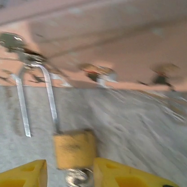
(1) Operator question: is the shackle @ (50, 96) on the right of the gripper?
a) Yes b) No
Solution: b
(2) If the gripper were to line up with the pink box @ (104, 37), would it shift left or right?
a) left b) right
Solution: b
(3) What lateral correction lines the TCP up with the blurred silver key @ (79, 179)?
Solution: 0.7 cm right
(4) How far is the pink box @ (104, 37) in front of your fingers, counting only the direction they point?
a) 3.9 cm b) 2.4 cm
Solution: b
